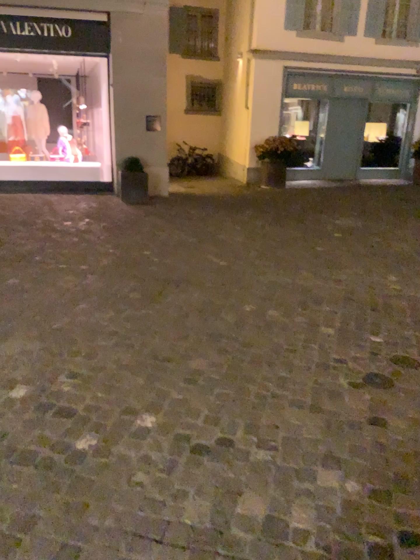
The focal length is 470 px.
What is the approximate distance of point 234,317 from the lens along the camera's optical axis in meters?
3.53

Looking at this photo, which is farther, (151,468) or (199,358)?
(199,358)

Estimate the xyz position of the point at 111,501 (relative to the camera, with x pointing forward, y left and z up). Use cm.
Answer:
(183, 38, -89)

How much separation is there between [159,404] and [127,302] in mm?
1474

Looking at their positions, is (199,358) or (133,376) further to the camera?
(199,358)

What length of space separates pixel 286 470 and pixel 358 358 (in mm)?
1159

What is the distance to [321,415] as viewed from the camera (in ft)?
7.70

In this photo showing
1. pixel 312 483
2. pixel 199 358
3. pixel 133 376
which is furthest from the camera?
pixel 199 358

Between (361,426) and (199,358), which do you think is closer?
(361,426)

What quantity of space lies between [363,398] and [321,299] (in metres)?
1.47

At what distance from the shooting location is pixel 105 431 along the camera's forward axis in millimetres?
2209

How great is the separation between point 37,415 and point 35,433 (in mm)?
130

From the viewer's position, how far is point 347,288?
416 centimetres

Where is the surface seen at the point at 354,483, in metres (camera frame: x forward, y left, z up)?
(1.92, -0.60, -0.86)

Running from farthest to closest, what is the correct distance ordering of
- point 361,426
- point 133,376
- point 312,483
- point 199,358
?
point 199,358, point 133,376, point 361,426, point 312,483

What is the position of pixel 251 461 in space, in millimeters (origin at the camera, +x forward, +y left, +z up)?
(2035, -184, -816)

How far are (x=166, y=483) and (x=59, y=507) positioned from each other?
42 centimetres

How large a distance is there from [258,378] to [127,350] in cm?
86

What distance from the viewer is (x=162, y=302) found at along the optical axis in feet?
12.4

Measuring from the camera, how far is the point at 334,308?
3.72 m

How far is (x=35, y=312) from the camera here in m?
3.49

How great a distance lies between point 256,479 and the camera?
194 cm

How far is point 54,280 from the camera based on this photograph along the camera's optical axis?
166 inches
